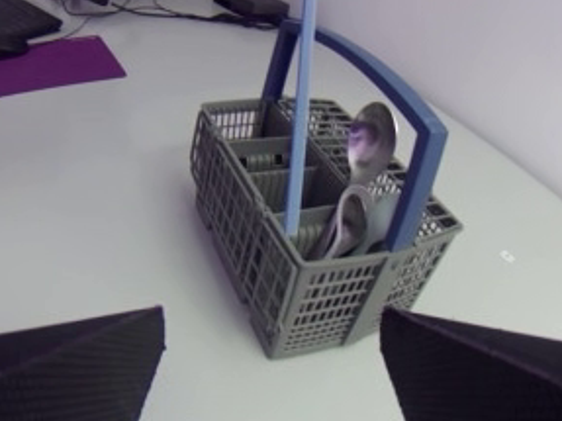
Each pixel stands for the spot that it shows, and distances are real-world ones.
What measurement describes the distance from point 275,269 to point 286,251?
23 millimetres

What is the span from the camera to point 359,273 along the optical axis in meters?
0.300

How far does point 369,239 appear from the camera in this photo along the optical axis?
305mm

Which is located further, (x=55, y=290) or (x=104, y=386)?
(x=55, y=290)

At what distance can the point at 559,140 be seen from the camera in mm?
666

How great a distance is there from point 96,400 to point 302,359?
0.968ft

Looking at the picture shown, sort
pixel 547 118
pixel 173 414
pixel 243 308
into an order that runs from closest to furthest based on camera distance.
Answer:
pixel 173 414 < pixel 243 308 < pixel 547 118

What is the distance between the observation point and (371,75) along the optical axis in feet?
0.928

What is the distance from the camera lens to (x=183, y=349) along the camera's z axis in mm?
337

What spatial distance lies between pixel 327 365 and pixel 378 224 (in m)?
0.132

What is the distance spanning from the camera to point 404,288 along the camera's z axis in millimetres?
345

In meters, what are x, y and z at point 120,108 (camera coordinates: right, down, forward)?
(-0.238, -0.151, 0.619)

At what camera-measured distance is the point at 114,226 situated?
43.0 cm

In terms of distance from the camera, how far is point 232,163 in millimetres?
347

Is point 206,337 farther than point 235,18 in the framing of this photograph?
No

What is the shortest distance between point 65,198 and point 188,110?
0.261 m

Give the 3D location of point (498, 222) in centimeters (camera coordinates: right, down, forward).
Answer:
(30.2, 1.7, 56.9)

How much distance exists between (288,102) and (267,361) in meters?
0.248

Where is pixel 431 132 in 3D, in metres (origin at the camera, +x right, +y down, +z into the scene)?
(0.087, -0.045, 0.243)

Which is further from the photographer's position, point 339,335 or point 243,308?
point 243,308

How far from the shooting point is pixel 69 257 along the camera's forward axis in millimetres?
385

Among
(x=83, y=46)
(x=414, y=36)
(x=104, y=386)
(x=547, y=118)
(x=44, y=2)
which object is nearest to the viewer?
(x=104, y=386)

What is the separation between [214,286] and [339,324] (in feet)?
0.399
